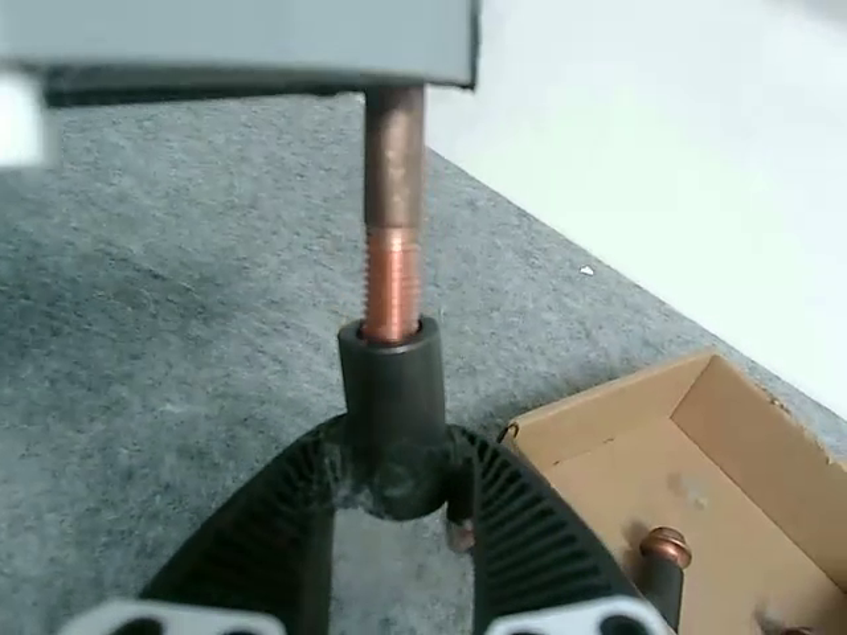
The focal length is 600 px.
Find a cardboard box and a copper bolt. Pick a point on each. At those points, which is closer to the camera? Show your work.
Cardboard box: pixel (680, 443), depth ≈ 32.7 cm
Copper bolt: pixel (663, 541), depth ≈ 24.9 cm
Depths: 24.9 < 32.7
Closer: copper bolt
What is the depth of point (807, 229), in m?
0.39
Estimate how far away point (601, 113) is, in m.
0.44
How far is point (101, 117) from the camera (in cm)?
39.5
